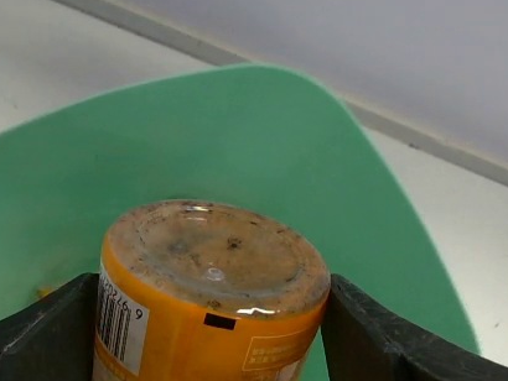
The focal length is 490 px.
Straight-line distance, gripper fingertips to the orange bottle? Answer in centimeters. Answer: 4.2 cm
